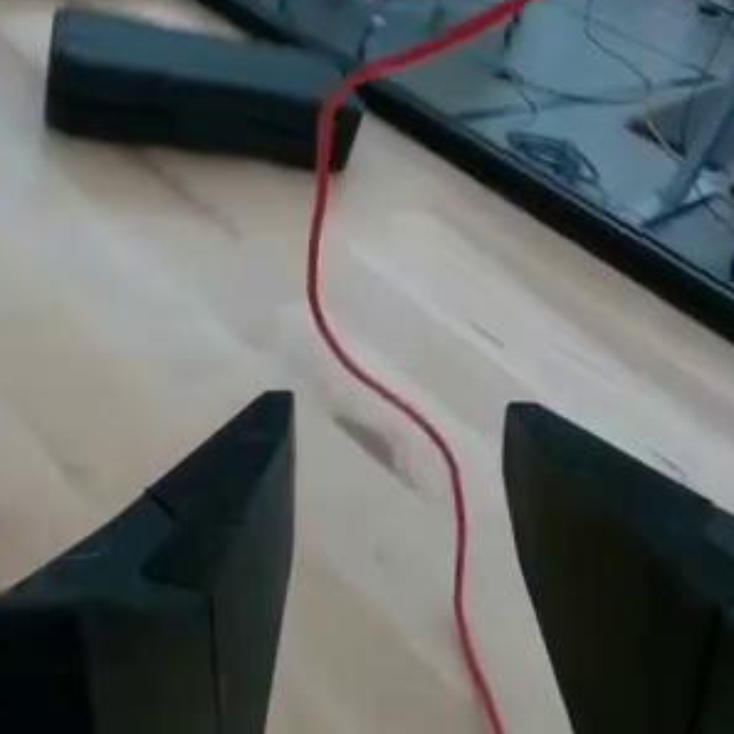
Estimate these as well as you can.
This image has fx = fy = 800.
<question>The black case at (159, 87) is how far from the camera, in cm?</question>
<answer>38.2 cm.</answer>
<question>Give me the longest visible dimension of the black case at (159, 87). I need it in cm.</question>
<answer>12.9 cm.</answer>
